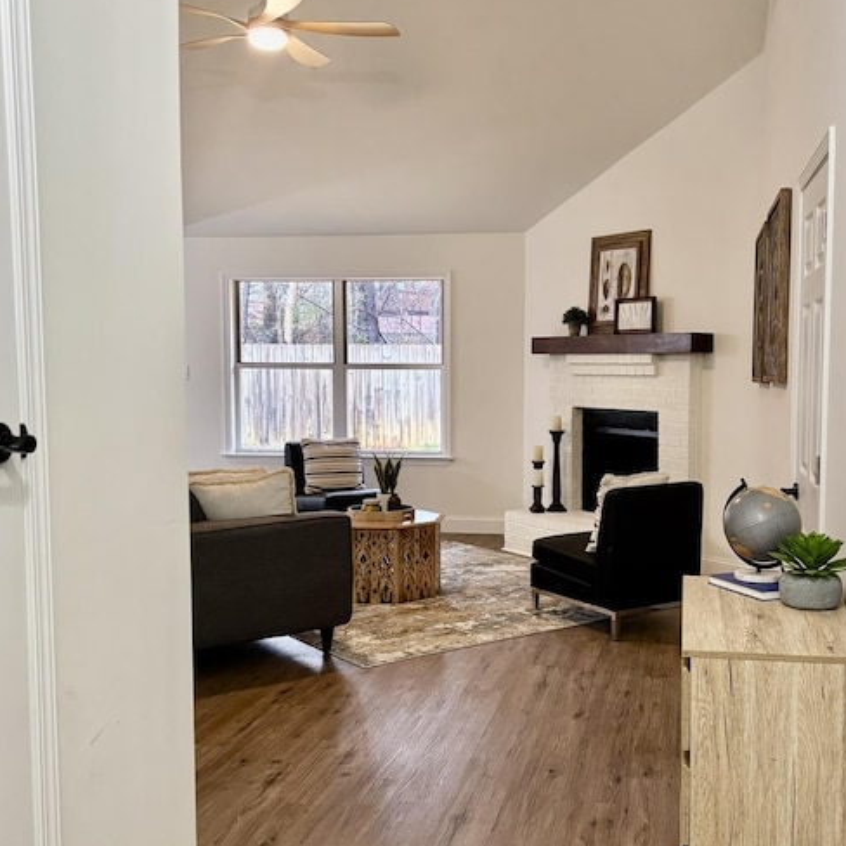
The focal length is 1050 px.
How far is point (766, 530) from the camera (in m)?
2.59
